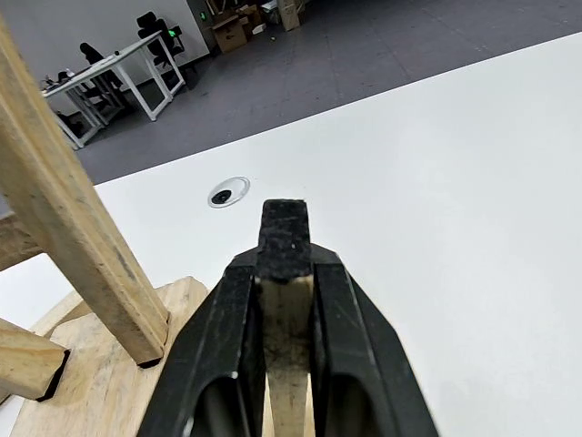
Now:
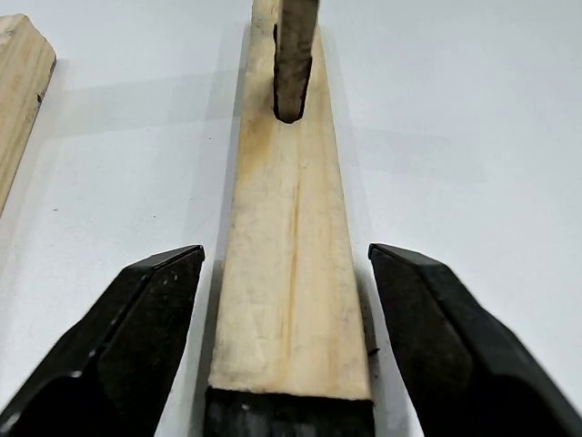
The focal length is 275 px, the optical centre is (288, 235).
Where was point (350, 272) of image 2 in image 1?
out of view
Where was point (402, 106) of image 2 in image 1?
[469, 292]
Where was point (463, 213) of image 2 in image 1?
[550, 412]
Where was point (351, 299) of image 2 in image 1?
out of view
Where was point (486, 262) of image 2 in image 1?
out of view
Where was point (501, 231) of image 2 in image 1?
out of view
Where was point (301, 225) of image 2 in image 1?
out of view
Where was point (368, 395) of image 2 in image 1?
out of view
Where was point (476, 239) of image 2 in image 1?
out of view
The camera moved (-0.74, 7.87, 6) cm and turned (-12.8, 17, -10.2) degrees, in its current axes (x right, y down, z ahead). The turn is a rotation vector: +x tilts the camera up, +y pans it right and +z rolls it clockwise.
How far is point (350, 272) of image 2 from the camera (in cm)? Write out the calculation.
Same point in image 1: out of view, so can't triangulate
Depth by eye ≈ 8.2 cm
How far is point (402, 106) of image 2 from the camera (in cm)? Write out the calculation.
Same point in image 1: (469, 292)
Lens distortion: small
Corrected for the turn = (469, 292) rotated by (12.8, -17, 10.2) degrees = (360, 246)
Shift in y = 246 - 106 = 140 px
Pixels from centre = 246 - 235 = 11 px
Depth = (focal length * move down - pixels from centre * move ahead) / shift = (275 * 7.87 - 11 * 6) / 140 = (2164.25 - 66) / 140 = 2098.25 / 140 = 15.0 cm
